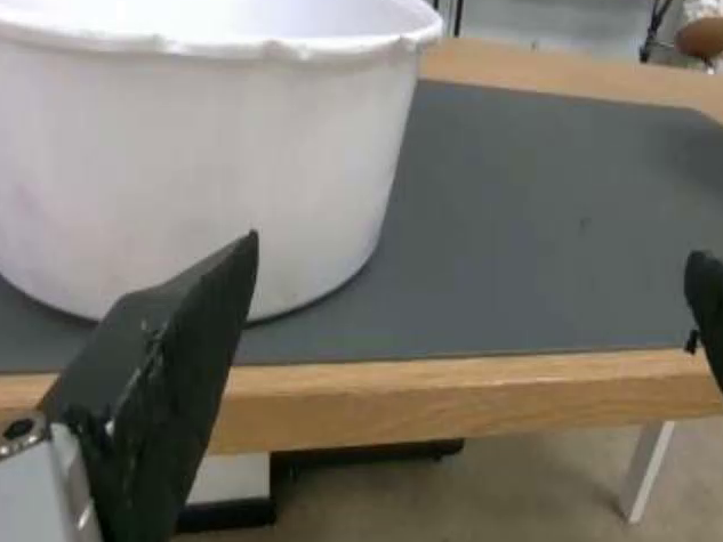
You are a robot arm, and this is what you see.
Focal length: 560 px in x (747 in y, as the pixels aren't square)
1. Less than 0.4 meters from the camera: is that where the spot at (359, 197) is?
Yes
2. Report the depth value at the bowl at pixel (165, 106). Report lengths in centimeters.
Approximately 20.4 centimeters
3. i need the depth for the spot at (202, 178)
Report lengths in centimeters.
Approximately 22.1 centimeters
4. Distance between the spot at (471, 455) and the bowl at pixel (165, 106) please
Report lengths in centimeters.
Approximately 125.7 centimeters
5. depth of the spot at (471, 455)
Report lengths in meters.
Approximately 1.349 meters
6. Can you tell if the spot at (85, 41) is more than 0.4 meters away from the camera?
No
